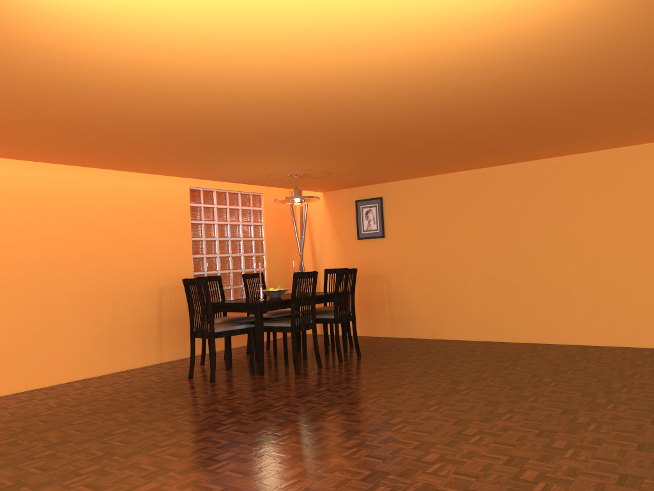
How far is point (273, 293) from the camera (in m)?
5.072
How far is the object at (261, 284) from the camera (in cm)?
485.5
